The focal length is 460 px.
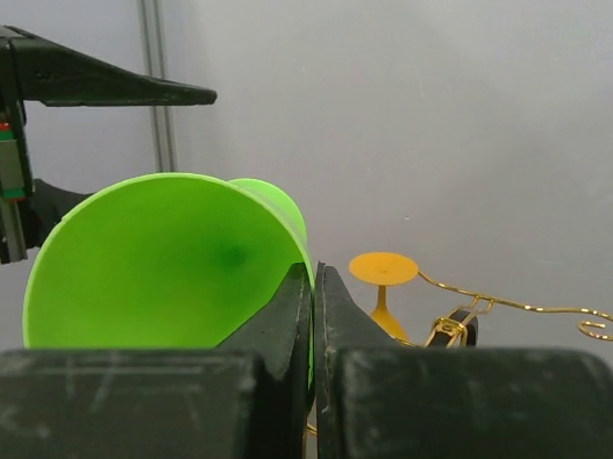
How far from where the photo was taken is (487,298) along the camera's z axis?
60.2cm

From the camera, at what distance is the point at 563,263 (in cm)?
58.8

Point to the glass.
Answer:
[163,262]

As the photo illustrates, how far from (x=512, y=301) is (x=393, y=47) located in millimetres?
393

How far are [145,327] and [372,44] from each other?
56.6 centimetres

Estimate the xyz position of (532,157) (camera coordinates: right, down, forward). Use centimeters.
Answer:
(28.5, -9.1, 56.5)

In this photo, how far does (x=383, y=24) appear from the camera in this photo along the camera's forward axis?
60.6 cm

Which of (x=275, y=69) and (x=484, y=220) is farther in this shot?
(x=275, y=69)

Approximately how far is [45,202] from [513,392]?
24.6 centimetres

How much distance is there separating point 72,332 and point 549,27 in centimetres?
57.4

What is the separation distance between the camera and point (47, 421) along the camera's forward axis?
0.03 metres

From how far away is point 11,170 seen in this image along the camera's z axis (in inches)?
7.13

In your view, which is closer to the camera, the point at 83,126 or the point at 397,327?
the point at 397,327

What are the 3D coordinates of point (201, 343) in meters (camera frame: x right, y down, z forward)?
(-0.039, 0.042, 0.172)

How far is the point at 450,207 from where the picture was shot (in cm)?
64.3

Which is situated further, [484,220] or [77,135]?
[77,135]

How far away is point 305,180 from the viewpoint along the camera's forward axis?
0.76 meters

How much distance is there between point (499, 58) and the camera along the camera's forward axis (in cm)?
54.7
